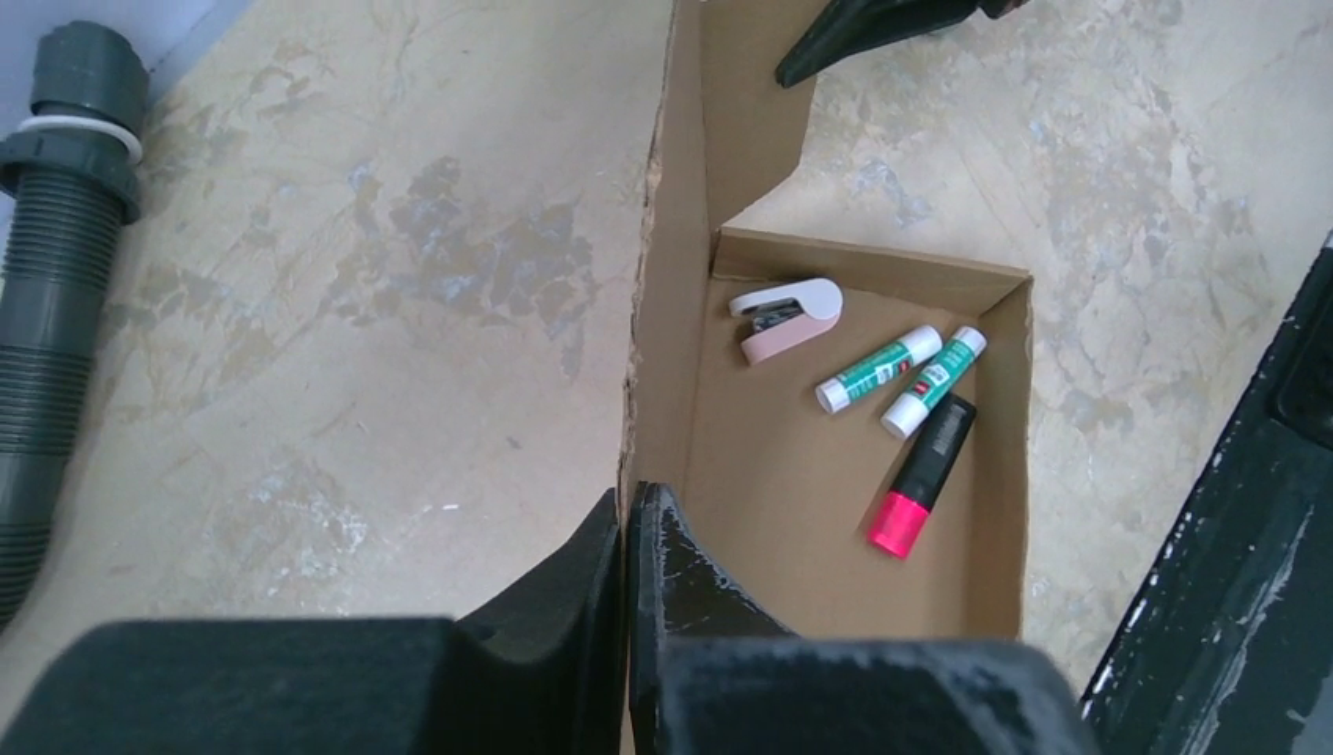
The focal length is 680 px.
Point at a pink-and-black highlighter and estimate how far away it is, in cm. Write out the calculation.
Location: (920, 480)
Edges: (885, 550), (961, 398)
Apparent size = √((961 − 885)² + (550 − 398)²) = 170 px
Real size ≈ 10.4 cm
Depth = focal length × real size / apparent size = 680 × 10.4 / 170 = 41.6 cm
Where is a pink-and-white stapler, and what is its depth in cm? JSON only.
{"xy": [783, 315], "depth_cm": 41.3}
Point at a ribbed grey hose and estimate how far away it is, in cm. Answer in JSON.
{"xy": [55, 283], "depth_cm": 37.8}
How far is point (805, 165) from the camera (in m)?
0.456
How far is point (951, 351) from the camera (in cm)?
41.6
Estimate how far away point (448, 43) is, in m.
0.460
